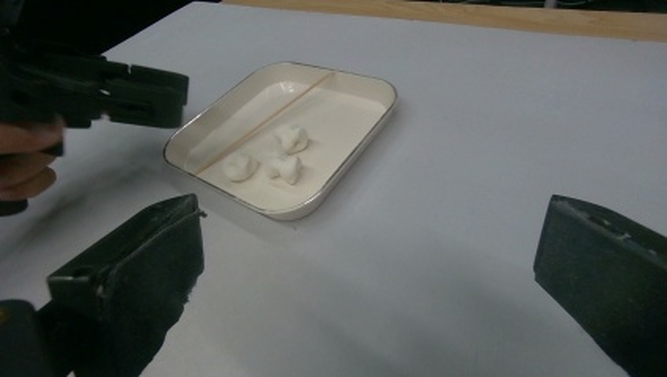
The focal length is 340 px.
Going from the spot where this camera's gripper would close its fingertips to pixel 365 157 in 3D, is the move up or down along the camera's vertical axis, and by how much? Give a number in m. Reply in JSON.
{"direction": "up", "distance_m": 0.028}

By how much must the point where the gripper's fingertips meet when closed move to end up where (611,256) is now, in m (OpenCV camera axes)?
(0.046, 0.007, -0.045)

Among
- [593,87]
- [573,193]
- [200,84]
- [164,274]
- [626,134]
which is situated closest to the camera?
[164,274]

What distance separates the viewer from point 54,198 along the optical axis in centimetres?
28.4

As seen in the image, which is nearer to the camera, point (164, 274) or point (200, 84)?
point (164, 274)

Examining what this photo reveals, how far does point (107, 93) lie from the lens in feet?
0.691

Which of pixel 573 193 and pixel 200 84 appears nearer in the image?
pixel 573 193

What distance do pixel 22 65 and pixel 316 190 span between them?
7.31 inches

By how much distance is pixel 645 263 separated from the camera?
61 mm

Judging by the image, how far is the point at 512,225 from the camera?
19.0 centimetres

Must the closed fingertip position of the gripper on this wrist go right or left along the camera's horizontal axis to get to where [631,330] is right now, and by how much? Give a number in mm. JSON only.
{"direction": "right", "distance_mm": 48}

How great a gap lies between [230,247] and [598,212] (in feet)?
0.626

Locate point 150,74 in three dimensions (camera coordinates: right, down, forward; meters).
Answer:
(-0.120, -0.075, 0.223)

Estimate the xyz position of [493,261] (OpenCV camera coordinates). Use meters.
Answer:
(0.084, 0.039, 0.178)

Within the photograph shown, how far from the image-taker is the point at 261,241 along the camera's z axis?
0.215 meters

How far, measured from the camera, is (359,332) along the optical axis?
0.167m

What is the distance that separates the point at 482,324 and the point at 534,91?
7.57 inches

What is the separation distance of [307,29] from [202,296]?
0.341 m

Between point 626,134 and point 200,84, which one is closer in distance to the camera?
point 626,134

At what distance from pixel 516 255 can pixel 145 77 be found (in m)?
0.247

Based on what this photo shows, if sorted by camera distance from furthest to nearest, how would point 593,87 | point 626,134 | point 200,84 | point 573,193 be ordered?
1. point 200,84
2. point 593,87
3. point 626,134
4. point 573,193

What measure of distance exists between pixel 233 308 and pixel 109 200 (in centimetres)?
15.7

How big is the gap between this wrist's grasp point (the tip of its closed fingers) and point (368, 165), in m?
0.132

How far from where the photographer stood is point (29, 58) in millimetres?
200

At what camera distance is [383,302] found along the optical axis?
0.175 meters

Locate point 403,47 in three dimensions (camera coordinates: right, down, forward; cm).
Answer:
(7.1, -14.1, 34.3)

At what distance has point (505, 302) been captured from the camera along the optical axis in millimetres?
164
